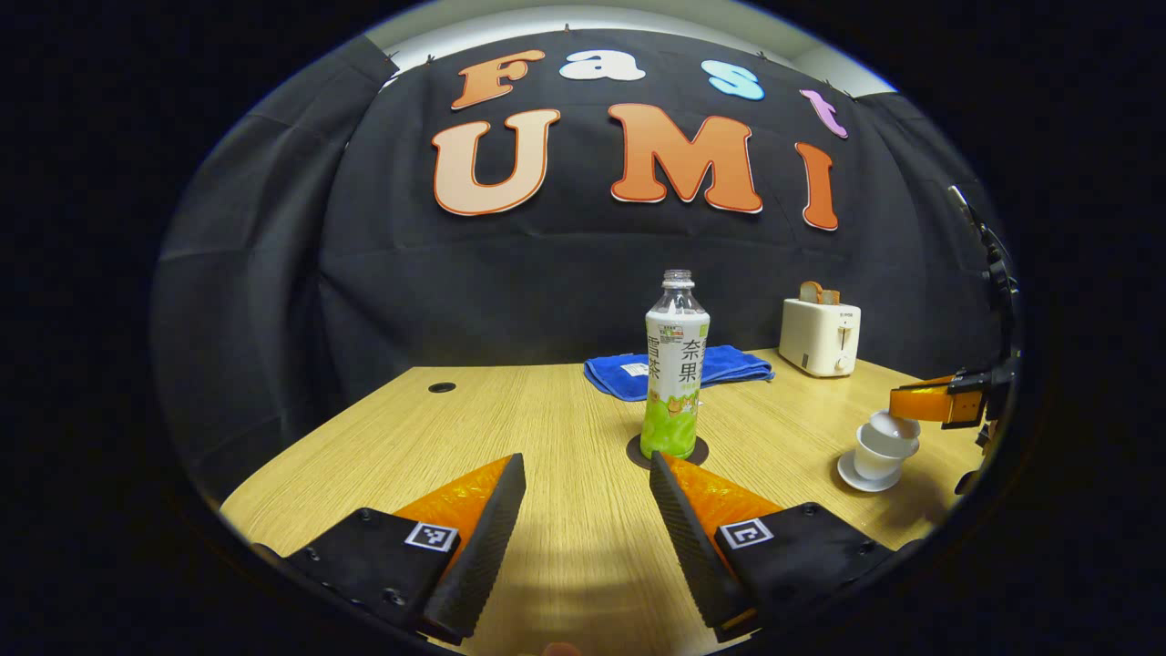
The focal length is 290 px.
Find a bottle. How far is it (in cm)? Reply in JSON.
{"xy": [675, 378], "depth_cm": 25.4}
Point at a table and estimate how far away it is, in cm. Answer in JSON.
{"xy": [510, 428], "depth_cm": 36.3}
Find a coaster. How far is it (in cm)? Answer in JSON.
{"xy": [635, 451], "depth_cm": 30.5}
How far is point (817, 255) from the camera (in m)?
0.58
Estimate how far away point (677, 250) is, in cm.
56.9
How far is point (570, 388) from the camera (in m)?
0.51
